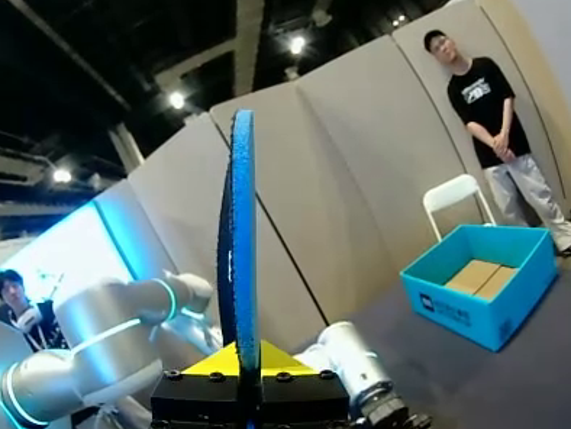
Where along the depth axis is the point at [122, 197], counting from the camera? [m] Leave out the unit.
1.91

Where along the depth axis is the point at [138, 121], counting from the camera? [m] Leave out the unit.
5.52

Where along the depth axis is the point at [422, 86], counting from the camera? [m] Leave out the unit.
1.88

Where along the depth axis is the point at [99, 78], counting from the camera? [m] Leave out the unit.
3.98

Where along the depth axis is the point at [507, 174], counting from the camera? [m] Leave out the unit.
1.60

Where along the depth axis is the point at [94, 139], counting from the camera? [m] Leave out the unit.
5.01

